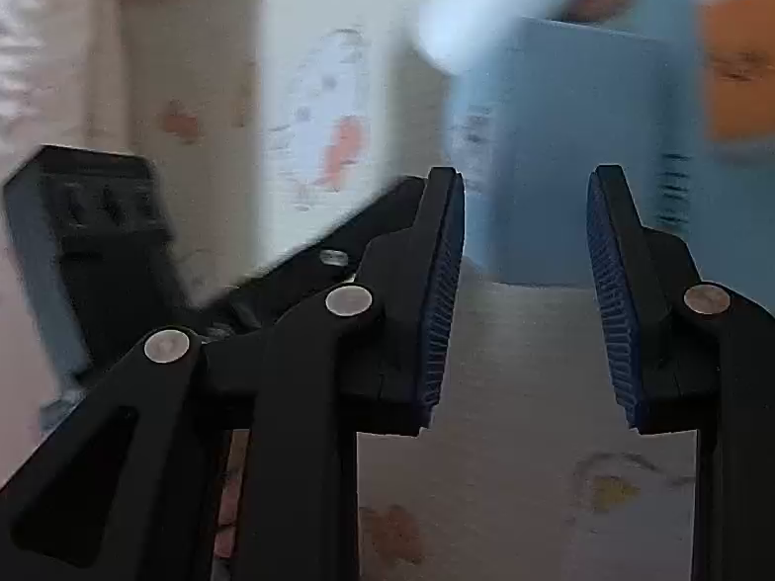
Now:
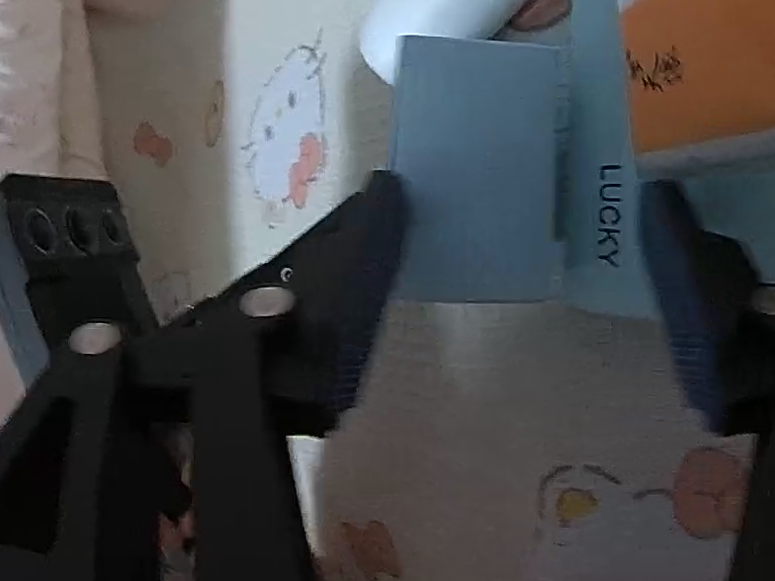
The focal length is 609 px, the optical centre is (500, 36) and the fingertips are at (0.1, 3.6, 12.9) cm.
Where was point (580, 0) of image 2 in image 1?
out of view
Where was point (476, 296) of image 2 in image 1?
[546, 280]
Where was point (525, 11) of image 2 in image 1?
[584, 2]
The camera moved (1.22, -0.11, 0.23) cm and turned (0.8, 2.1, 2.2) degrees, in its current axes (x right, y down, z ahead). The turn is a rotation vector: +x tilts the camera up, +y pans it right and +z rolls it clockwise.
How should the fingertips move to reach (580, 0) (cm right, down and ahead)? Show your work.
Match in image 1: out of view, so can't triangulate
Depth by eye ~ 16.8 cm
Right of the camera = (x - centre x) * depth / focal length = (580 - 500) * 16.8 / 609 = 2.2 cm
Down from the camera = (y - centre y) * depth / focal length = (0 - 36) * 16.8 / 609 = -1.0 cm
Offset = (right, down, depth) - fingertips = (2.2, -1.0, 16.8) - (0.1, 3.6, 12.9) = (2.1, -4.6, 3.9) cm
Between the fingers? no
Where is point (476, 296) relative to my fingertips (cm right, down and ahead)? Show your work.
Match in image 1: (546, 280)
Lens distortion: too large to triangulate
Depth by eye ~ 13.2 cm
Right of the camera ~ -0.6 cm
Down from the camera ~ 6.1 cm
Offset = (right, down, depth) - fingertips = (-0.6, 6.1, 13.2) - (0.1, 3.6, 12.9) = (-0.7, 2.5, 0.3) cm
Between the fingers? no
